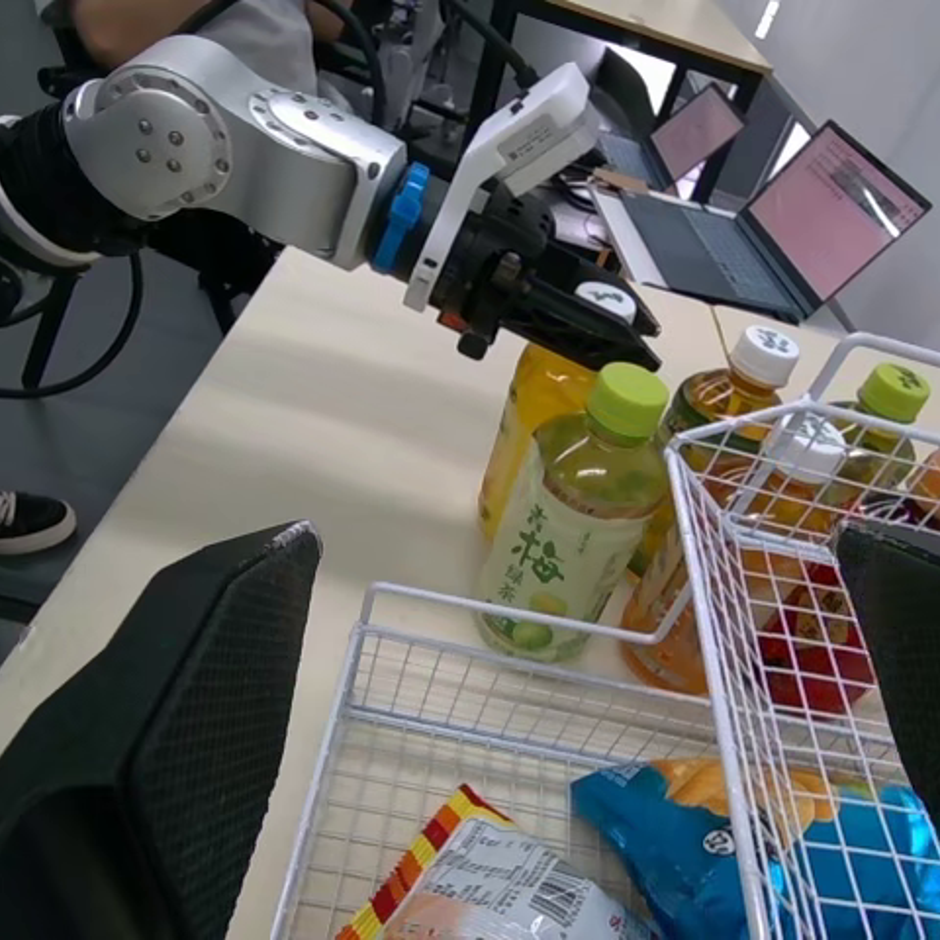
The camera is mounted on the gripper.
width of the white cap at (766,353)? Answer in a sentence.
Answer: My estimate is 2.8 centimeters.
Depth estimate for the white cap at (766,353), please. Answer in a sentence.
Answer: The depth is 35.3 centimeters.
